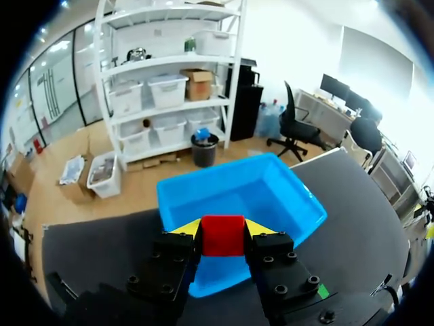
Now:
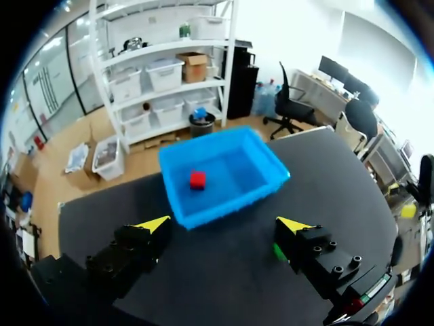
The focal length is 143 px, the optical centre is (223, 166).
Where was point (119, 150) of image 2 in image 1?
[116, 167]
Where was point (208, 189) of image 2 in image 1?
hidden
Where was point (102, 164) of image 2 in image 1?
[98, 181]
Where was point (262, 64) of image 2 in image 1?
[265, 84]
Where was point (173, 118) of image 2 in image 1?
[175, 138]
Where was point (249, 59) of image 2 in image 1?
[253, 78]
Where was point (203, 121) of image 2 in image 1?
[205, 142]
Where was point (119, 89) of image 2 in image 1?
[119, 103]
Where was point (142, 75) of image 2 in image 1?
[144, 89]
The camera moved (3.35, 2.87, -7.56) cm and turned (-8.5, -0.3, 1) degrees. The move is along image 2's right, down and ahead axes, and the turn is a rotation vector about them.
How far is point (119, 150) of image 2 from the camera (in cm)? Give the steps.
Match in image 1: (116, 167)
Lens distortion: too large to triangulate
Depth by eye ≈ 111.6 cm
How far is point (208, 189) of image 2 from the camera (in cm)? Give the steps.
Match in image 1: hidden, so can't triangulate
Depth by eye ≈ 31.2 cm
